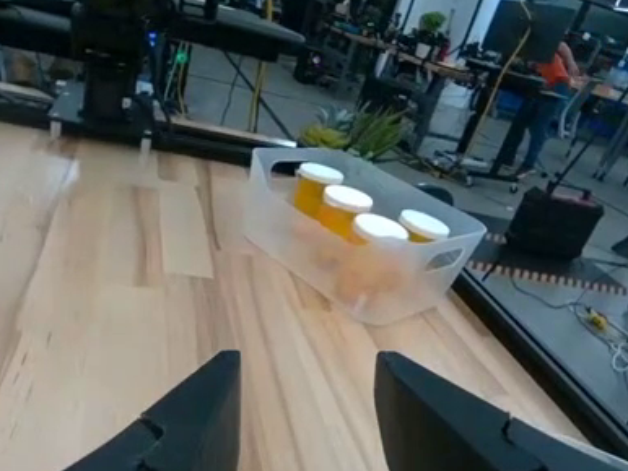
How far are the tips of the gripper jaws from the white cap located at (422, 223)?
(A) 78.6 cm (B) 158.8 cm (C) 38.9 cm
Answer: C
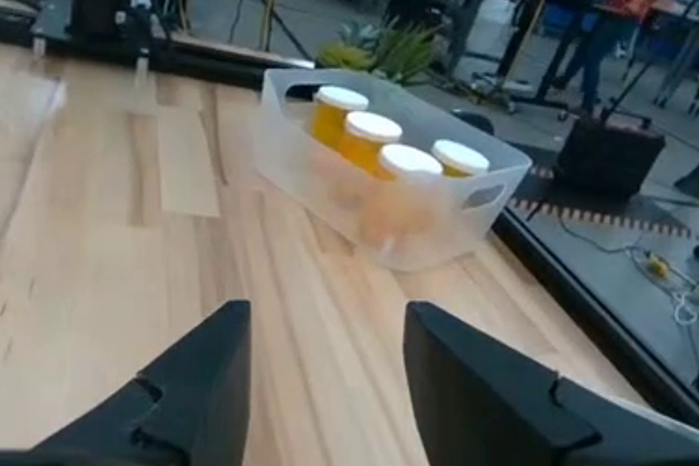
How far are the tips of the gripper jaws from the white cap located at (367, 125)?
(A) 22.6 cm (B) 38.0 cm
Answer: B
